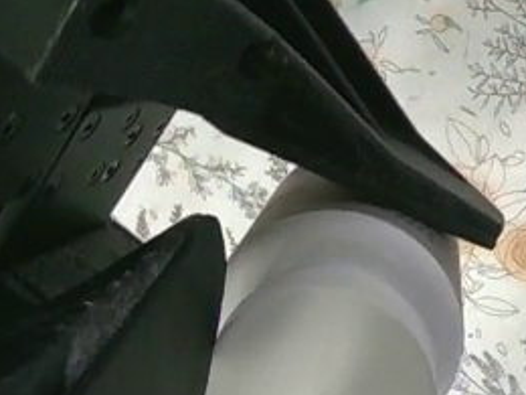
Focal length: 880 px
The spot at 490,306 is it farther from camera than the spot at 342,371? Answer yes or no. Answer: yes
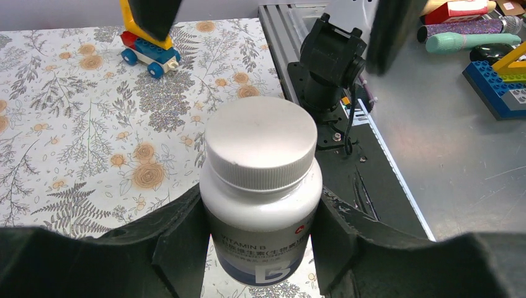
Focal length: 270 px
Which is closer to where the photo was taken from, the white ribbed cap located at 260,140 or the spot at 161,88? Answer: white ribbed cap located at 260,140
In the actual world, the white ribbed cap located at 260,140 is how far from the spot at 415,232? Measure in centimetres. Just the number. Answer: 36.5
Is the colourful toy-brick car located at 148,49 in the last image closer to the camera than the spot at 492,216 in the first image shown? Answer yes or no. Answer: no
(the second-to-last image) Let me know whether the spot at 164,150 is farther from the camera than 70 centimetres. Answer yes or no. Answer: no
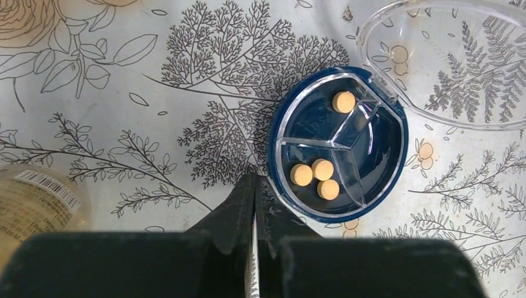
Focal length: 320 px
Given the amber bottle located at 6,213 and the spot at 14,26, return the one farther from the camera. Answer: spot at 14,26
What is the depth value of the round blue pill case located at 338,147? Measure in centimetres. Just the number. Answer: 15.3
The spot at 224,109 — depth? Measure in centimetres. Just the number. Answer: 14.4
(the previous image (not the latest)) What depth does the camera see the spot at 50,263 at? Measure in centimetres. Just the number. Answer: 3.9
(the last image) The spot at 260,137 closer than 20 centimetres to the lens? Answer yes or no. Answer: yes
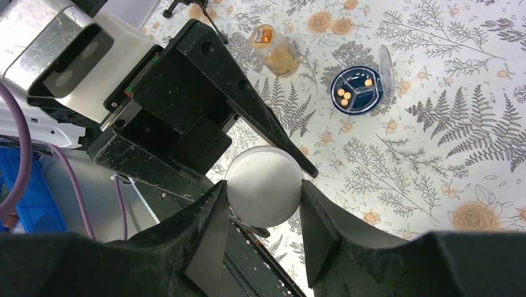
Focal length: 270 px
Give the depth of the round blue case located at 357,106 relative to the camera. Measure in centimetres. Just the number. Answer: 39.4
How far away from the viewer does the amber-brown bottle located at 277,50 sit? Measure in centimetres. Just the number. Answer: 38.7
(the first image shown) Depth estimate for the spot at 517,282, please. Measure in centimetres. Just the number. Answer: 40.2
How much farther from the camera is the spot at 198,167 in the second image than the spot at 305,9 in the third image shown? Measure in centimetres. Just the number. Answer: 25.1
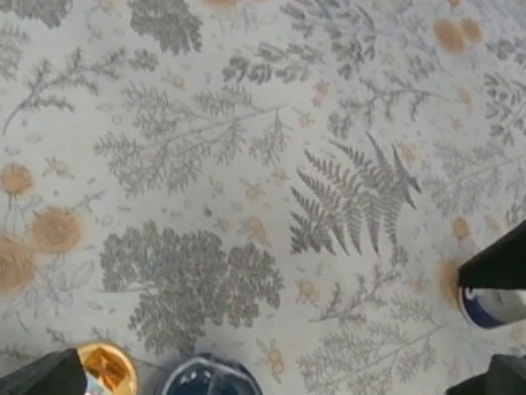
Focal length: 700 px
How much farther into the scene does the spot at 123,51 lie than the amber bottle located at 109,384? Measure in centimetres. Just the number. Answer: 19.4
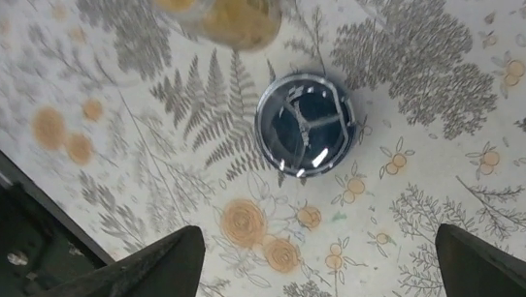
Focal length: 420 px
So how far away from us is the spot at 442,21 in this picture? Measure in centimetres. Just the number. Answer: 27.5
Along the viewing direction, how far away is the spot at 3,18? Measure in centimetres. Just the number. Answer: 44.1
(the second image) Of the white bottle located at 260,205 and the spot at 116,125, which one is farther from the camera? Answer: spot at 116,125
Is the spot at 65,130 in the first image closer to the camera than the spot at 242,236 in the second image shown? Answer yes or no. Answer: no
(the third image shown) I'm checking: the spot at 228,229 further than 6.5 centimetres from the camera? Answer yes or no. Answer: yes
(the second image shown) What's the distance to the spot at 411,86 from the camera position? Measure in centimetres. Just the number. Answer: 52.2
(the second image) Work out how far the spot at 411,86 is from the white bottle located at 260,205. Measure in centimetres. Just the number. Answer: 54.0
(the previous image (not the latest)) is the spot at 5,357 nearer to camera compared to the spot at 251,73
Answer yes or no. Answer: yes
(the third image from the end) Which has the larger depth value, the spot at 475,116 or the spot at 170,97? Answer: spot at 475,116
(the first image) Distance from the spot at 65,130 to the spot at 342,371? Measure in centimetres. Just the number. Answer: 6.8
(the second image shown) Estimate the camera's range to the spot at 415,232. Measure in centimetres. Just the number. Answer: 36.4
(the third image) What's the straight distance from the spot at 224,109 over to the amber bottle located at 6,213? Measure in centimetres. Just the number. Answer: 8.7
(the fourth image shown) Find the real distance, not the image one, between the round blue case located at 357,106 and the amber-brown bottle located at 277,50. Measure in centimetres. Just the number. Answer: 14.2
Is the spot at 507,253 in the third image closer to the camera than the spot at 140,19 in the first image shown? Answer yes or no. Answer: no
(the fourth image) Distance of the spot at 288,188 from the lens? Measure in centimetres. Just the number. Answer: 13.5
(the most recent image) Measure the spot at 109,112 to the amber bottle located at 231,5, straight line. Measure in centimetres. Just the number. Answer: 18.1
